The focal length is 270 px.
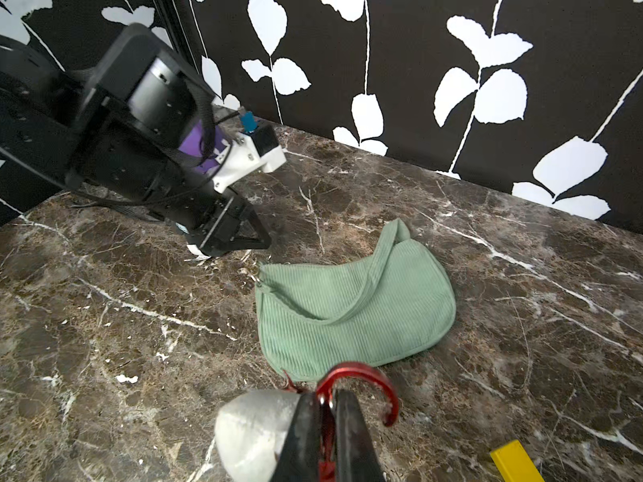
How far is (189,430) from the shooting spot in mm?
301

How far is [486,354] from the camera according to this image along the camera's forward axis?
328 mm

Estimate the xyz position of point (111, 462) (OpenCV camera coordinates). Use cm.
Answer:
(-22.8, 22.4, 28.8)

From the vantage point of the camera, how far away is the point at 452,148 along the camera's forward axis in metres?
0.511

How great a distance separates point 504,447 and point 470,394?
51 millimetres

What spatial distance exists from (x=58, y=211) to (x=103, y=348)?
1.160 ft

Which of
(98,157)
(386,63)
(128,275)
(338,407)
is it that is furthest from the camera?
(386,63)

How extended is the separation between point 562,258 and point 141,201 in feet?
1.800

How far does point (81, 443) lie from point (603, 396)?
0.589 m

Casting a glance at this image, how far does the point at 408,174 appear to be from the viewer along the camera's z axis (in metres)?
0.547

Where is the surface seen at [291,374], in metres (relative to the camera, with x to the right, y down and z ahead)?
(-0.036, 0.150, 0.321)

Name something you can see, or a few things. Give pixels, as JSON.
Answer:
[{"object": "decoration", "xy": [255, 429]}]

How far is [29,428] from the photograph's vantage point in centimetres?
31.5

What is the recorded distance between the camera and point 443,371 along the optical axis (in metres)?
0.320

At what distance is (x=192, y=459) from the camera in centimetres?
28.5

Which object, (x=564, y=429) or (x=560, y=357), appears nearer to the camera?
(x=564, y=429)

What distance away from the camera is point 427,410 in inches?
11.69

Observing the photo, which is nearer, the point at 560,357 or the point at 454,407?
the point at 454,407
